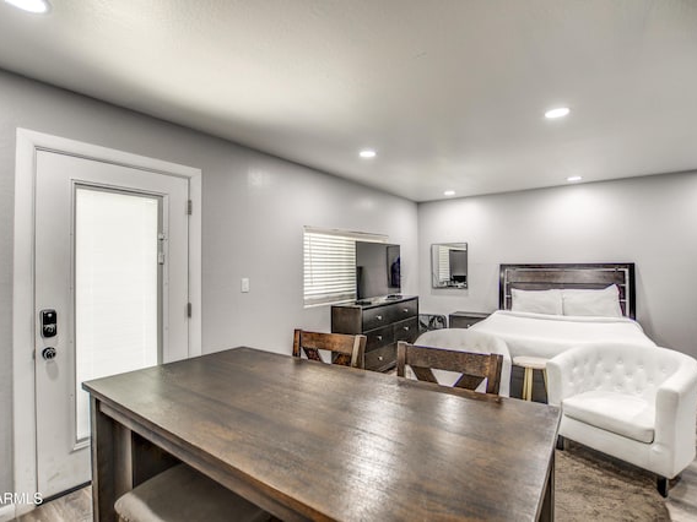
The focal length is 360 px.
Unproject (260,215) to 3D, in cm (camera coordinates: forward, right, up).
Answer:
(345, -84, 44)

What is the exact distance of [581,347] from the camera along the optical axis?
281cm

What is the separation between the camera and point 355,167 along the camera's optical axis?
4.12 meters

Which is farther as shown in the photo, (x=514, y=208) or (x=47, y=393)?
(x=514, y=208)

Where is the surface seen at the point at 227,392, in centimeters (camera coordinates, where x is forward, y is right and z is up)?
(147, -49, -54)

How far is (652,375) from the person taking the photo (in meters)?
2.63

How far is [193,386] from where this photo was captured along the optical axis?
5.08 ft

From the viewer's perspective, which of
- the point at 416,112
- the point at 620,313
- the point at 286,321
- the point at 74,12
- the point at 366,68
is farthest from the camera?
the point at 620,313

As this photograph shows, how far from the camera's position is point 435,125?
2.91 metres

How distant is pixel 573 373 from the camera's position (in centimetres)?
269

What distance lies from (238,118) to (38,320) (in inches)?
71.8

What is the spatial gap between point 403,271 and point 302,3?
4.71 meters

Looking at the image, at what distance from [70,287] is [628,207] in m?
5.98

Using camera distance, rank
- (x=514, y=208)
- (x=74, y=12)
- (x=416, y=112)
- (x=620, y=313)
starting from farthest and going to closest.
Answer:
(x=514, y=208), (x=620, y=313), (x=416, y=112), (x=74, y=12)

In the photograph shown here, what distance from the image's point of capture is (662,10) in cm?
159

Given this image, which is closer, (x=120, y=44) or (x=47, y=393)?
(x=120, y=44)

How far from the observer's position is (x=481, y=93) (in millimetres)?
2350

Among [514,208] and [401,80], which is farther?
[514,208]

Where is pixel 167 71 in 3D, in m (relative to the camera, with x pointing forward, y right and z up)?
(2.05, -1.03, 1.08)

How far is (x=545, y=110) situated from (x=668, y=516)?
2589 mm

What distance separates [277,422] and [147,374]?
36.1 inches

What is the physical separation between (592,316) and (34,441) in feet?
17.6

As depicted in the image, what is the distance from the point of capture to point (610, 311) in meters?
4.43
